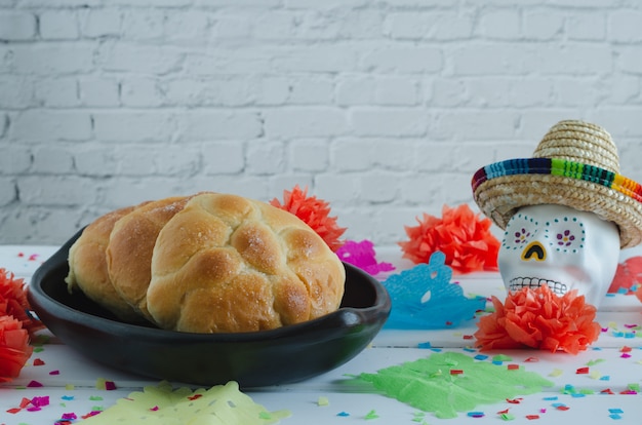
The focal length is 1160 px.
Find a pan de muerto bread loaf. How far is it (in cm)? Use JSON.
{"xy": [239, 269], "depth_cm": 80.3}
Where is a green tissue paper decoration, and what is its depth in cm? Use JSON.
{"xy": [453, 383], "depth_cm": 81.0}
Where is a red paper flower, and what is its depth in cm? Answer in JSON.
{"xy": [539, 322], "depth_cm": 89.2}
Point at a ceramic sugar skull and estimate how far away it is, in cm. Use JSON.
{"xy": [559, 252], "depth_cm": 97.1}
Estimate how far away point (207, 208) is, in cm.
85.4
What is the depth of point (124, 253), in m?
0.836
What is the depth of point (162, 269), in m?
0.803
